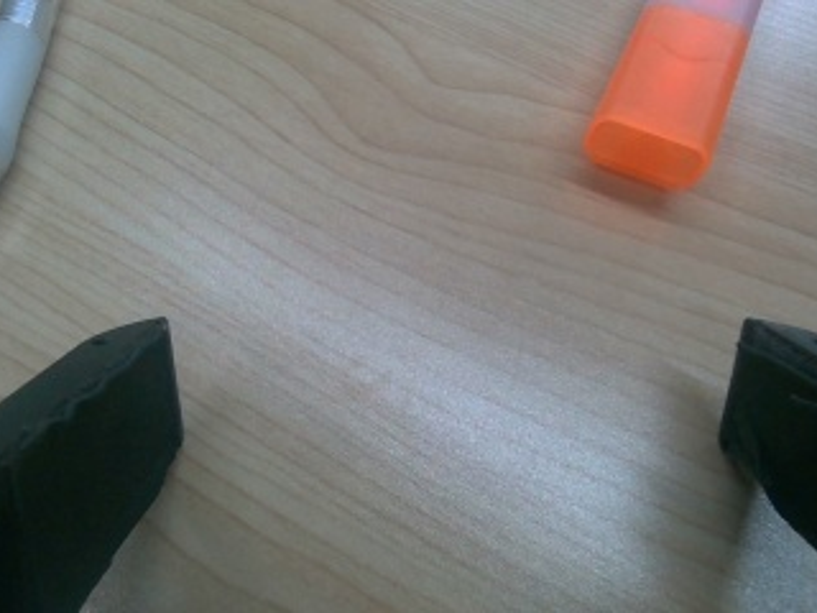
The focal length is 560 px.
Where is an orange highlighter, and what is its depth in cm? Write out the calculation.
Pixel: (654, 131)
Opposite edges: (620, 64), (729, 100)
Span in the image = sqrt((729 - 620)**2 + (100 - 64)**2) = 115 px
True span ~ 2.3 cm
Depth = focal length * true span / span in the image = 560 * 2.3 / 115 = 11.2 cm
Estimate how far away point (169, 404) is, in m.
0.080
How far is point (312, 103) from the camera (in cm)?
13.1
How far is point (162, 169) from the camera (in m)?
0.123
